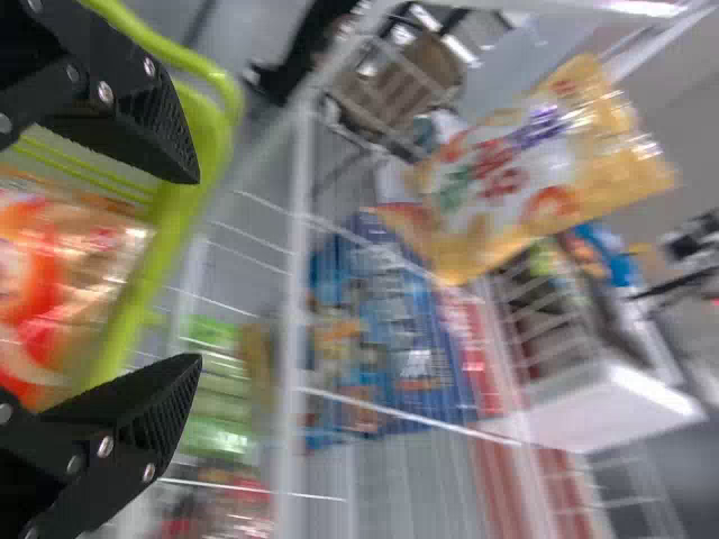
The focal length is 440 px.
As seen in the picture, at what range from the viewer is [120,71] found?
0.110m

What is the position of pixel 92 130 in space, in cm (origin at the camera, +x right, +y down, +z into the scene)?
(-7.2, -3.6, 11.6)

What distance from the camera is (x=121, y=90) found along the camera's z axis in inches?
4.36

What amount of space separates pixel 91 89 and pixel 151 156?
1.35 inches

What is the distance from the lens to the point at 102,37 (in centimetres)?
10.4

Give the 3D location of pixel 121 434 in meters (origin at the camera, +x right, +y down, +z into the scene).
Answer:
(-0.068, 0.047, 0.124)

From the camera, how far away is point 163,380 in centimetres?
15.0

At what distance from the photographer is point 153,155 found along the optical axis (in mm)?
133

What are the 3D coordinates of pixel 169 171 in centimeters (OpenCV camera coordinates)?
(-6.5, -3.2, 14.6)

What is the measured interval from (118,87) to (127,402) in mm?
89

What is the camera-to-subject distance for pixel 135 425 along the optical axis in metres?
0.130

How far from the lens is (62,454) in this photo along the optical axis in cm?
10.2

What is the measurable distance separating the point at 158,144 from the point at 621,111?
1.395 feet

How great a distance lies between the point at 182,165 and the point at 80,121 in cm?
3.5

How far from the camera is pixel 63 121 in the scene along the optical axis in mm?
110

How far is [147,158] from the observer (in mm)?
135
